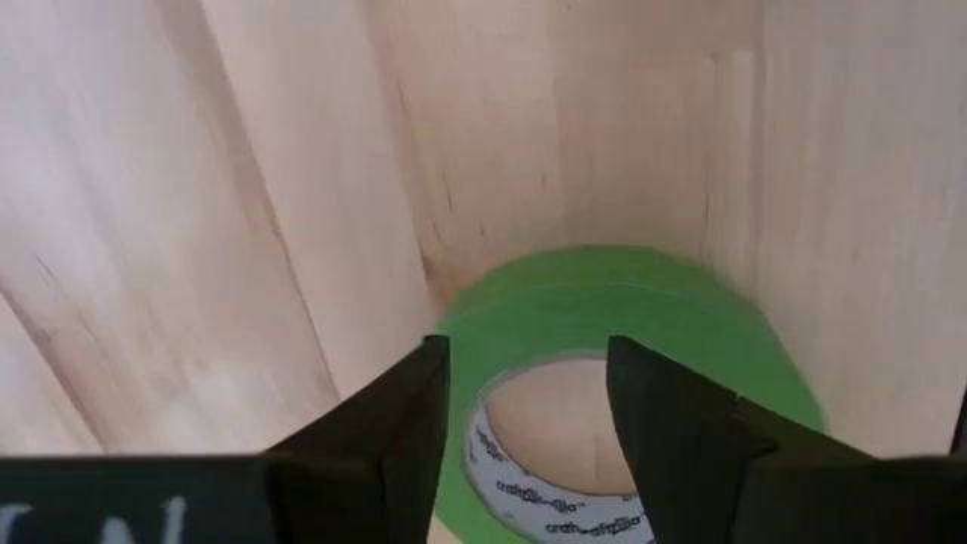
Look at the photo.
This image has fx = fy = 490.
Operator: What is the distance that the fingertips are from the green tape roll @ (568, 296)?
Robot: 0.9 inches.
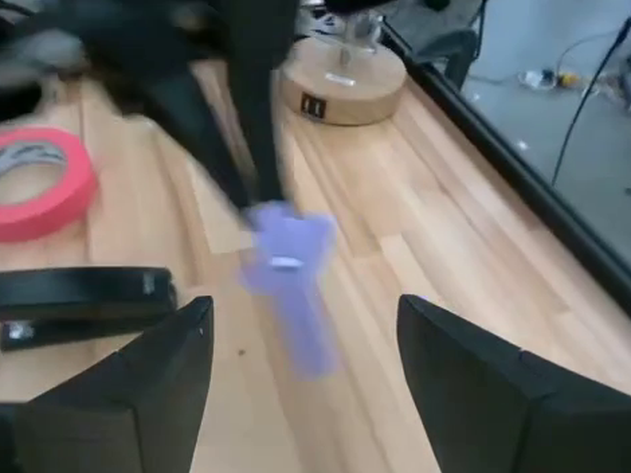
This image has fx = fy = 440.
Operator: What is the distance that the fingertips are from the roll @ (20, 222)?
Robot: 12.2 inches.
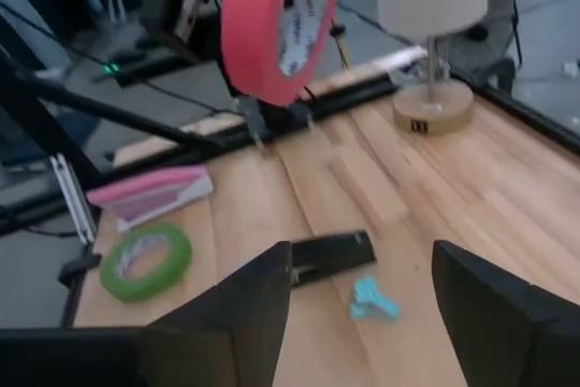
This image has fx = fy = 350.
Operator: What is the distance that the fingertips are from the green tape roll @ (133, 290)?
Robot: 17.4 inches.
